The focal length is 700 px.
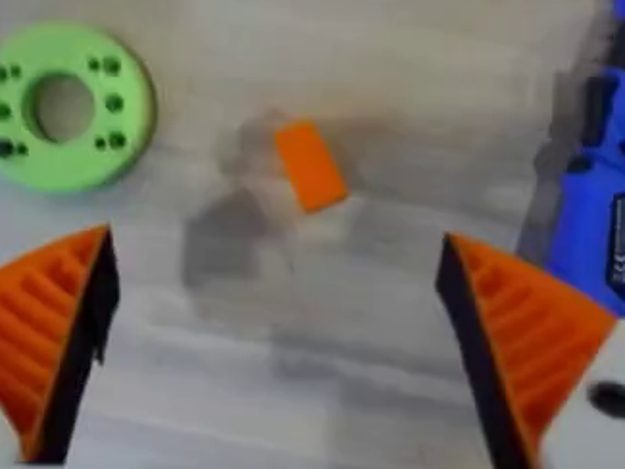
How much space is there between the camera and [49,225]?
371 mm

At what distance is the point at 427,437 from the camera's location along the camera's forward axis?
393 millimetres

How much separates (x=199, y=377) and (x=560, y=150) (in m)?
0.228

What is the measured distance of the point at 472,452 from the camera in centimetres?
39.5

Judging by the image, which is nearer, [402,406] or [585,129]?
[585,129]

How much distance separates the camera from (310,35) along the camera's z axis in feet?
1.200

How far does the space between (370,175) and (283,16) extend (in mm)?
96

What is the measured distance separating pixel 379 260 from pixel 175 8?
17.2 cm

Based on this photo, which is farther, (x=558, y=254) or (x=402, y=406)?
(x=402, y=406)

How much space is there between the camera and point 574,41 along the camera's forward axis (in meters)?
0.371

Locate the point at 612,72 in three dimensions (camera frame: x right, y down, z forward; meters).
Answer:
(0.145, -0.079, 0.347)

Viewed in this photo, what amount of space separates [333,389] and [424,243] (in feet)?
0.305

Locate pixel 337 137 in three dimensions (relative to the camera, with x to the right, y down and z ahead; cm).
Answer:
(1.3, -5.2, 37.2)

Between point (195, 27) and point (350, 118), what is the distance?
9.5 centimetres

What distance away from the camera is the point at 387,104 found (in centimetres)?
37.1

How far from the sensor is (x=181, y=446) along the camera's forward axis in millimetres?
389

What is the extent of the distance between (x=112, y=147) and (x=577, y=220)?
232 mm

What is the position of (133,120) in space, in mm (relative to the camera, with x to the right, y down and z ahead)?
(-90, -58, 347)

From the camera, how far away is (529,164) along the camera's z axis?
37.7 centimetres

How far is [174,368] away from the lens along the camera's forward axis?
0.383 meters
